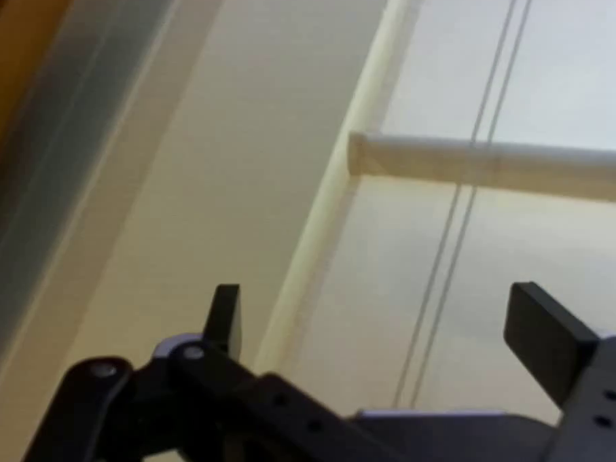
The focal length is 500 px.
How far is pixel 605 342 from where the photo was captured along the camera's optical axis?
4.84 inches

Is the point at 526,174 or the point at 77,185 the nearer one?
the point at 526,174

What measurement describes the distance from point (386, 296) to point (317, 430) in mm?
171

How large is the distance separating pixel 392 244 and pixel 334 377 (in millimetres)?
73

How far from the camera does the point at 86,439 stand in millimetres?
85

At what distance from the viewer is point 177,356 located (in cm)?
11.1

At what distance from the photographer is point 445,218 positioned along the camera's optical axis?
25.1cm

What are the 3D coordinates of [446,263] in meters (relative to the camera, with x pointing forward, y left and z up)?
(0.243, -0.066, -0.016)

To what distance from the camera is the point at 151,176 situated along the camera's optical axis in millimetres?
353

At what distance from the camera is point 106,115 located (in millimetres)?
415

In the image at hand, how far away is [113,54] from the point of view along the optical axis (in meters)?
0.453

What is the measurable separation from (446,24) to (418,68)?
3.1 cm

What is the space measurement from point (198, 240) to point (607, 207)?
216 mm

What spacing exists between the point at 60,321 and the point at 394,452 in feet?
1.052

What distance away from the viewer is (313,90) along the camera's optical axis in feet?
1.048

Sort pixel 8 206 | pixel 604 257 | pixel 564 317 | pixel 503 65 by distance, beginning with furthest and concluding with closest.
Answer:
pixel 8 206 > pixel 503 65 > pixel 604 257 > pixel 564 317

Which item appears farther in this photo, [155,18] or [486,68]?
[155,18]

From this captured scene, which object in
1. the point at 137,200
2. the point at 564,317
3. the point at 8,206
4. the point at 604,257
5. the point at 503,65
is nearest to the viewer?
the point at 564,317

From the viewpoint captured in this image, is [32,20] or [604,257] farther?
[32,20]

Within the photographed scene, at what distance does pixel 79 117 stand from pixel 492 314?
37.9 cm

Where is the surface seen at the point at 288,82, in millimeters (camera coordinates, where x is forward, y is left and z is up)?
(333, 13, 99)

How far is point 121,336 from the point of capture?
303mm

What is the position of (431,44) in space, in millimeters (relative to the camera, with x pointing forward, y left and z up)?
(290, -70, 107)
